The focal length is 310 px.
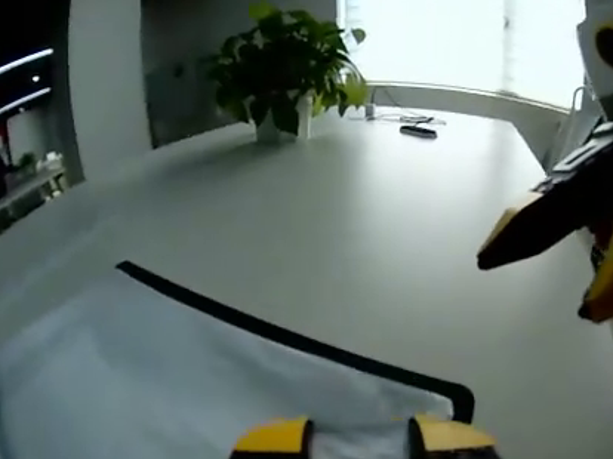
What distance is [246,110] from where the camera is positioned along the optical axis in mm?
648

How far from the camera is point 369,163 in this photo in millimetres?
494

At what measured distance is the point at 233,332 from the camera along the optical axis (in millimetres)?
169

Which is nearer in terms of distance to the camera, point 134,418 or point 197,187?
point 134,418

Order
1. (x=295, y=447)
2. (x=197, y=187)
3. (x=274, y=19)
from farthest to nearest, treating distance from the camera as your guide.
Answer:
(x=274, y=19) > (x=197, y=187) > (x=295, y=447)

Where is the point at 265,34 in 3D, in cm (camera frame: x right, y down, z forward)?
(-11.5, -46.4, 63.3)

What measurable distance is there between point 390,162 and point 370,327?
38.6 cm

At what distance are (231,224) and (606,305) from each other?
0.314 meters

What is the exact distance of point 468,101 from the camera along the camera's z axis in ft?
5.861

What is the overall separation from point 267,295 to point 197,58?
3254mm

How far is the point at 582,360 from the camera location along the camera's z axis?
4.56 inches

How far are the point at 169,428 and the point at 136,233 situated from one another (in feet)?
0.921

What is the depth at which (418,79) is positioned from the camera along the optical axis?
6.406 ft

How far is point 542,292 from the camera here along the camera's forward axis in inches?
6.90

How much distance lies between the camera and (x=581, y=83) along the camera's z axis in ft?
4.293

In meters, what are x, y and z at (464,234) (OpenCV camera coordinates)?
(0.144, 0.002, 0.260)

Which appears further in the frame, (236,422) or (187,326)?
(187,326)

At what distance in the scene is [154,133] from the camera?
319.5 centimetres

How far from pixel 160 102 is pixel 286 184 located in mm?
3285

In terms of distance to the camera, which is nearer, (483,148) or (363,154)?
(363,154)

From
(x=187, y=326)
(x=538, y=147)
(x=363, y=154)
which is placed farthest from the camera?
(x=538, y=147)

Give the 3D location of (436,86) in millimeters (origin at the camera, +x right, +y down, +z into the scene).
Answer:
(837, -1026, 1867)

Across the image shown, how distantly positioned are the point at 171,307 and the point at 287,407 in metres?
0.118
